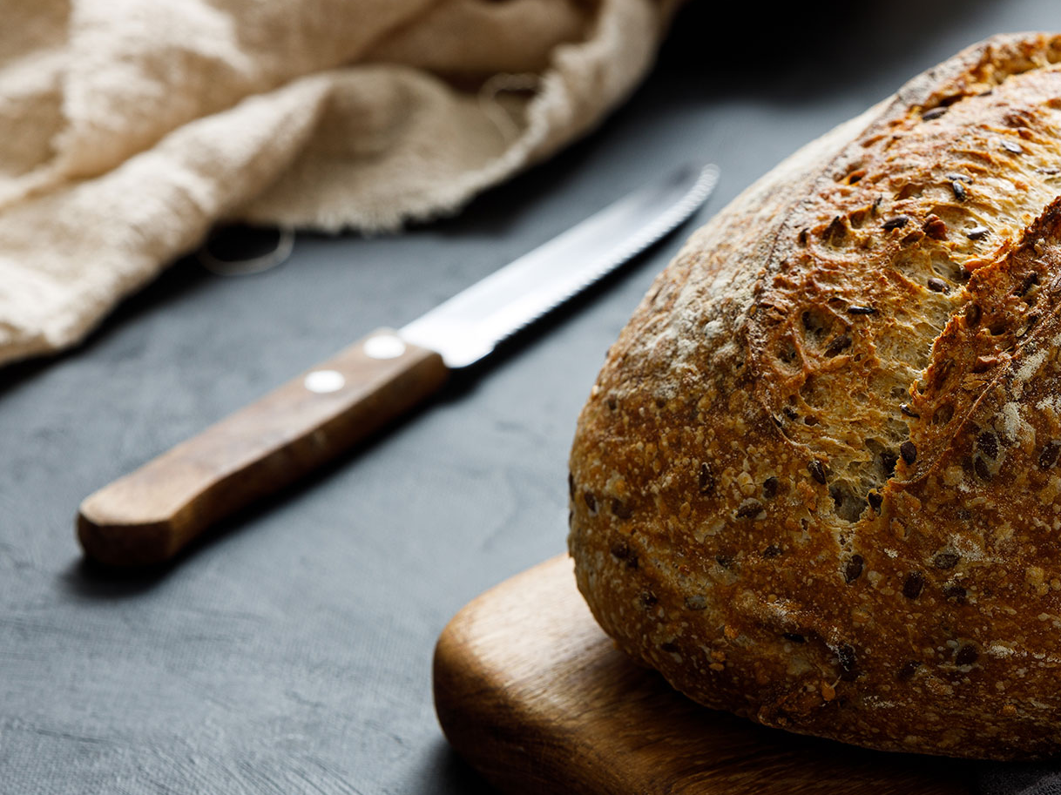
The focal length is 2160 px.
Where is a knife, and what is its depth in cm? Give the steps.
Position in the image: (365, 384)
Edges: (88, 549), (715, 175)
Span in the image = sqrt((715 - 88)^2 + (549 - 175)^2) = 730 px
True span: about 19.0 cm
Distance = focal length * true span / span in the image = 2160 * 19.0 / 730 = 56.2 cm
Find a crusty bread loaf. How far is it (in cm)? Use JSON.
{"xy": [1055, 407], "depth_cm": 40.7}
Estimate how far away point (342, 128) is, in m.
0.692
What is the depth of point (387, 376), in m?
0.565
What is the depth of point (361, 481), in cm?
56.1
